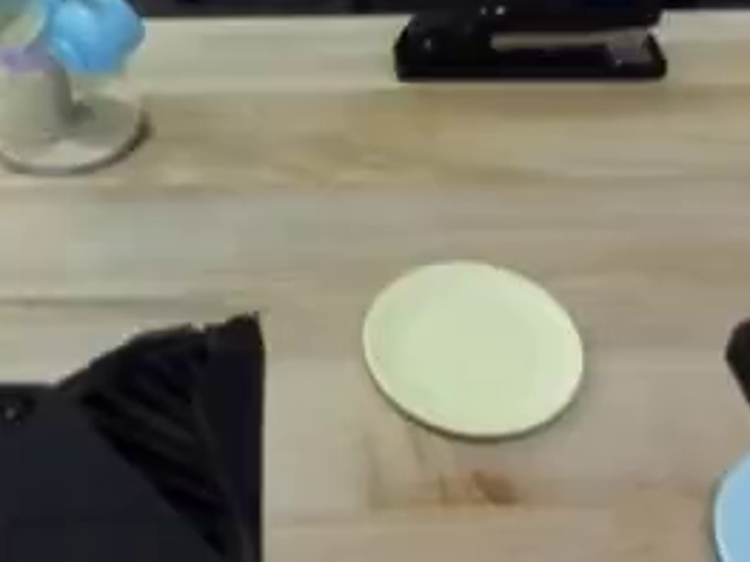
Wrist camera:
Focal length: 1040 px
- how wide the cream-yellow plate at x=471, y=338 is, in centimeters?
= 11.3
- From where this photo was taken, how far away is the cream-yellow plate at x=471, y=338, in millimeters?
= 556
